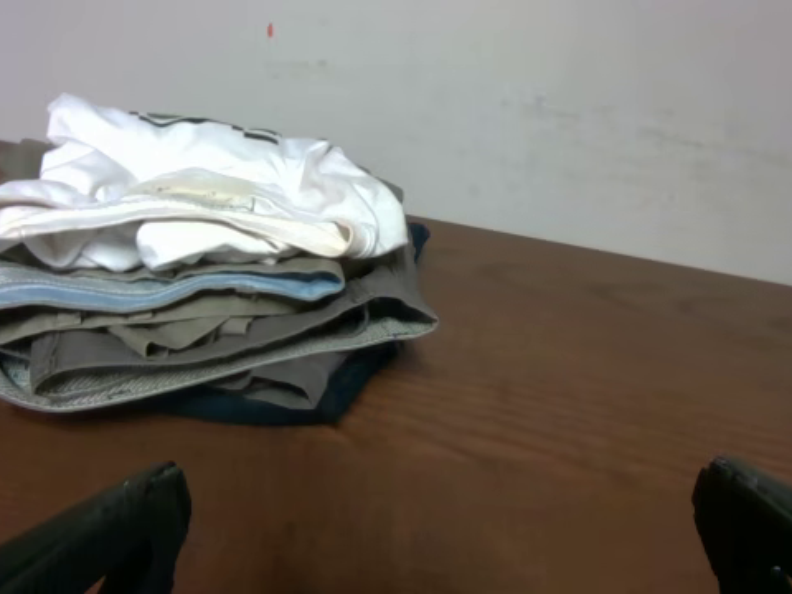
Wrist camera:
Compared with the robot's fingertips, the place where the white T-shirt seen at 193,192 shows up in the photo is higher.
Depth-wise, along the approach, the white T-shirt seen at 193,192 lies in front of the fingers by 23.7 centimeters.
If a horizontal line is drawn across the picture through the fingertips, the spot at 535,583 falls below it.
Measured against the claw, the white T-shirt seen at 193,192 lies left.
